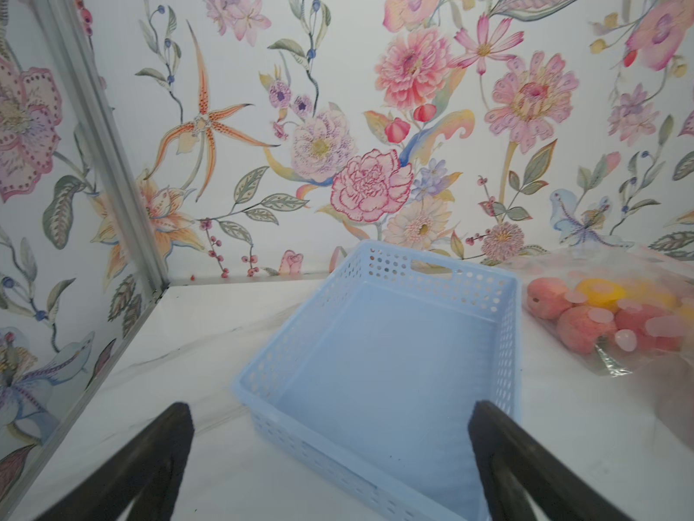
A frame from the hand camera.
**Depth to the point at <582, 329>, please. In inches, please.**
Approx. 16.0 in.

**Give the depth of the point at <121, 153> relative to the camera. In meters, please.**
Approx. 0.468 m.

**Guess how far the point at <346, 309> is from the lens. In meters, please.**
Approx. 0.493 m.

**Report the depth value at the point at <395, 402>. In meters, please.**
Approx. 0.361 m.

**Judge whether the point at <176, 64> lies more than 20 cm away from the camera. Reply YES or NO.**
YES.

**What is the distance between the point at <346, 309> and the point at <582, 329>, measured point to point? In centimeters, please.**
Approx. 32.6 cm.

